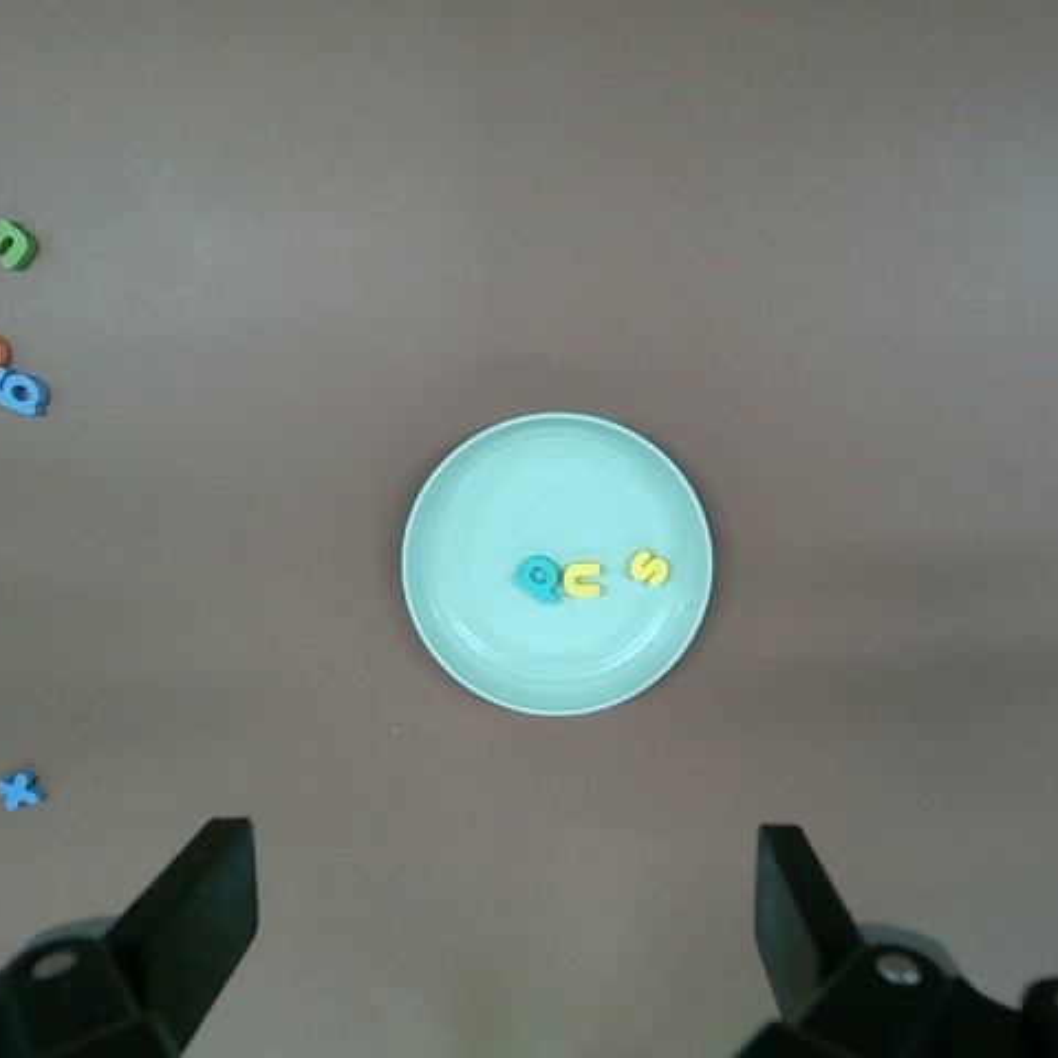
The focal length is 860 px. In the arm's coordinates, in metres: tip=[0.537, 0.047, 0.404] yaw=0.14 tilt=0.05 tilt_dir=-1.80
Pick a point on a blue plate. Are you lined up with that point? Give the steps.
Blue plate: pixel (547, 605)
Spot straight below the gripper: (557, 525)
Offset right in the picture ≈ -0.008 m
Offset up in the picture ≈ -0.054 m
Picture right, in the arm's axes = (cos(yaw), sin(yaw)) = (cos(0.14), sin(0.14)) = (0.990, 0.140)
Picture up, in the arm's axes = (-sin(yaw), cos(yaw)) = (-0.140, 0.990)
Move = offset right × picture right + offset up × picture up = -0.008 × (0.990, 0.140) + (-0.054) × (-0.140, 0.990) = (0.000, -0.055) m
Target = tip + move = (0.537, 0.047) + (0.000, -0.055) = (0.537, -0.008) m
Length of the move = √(0.000² + (-0.055)²) = 0.055 m
Lined up (within 0.02 m)? 0.055 ≥ 0.02, so no
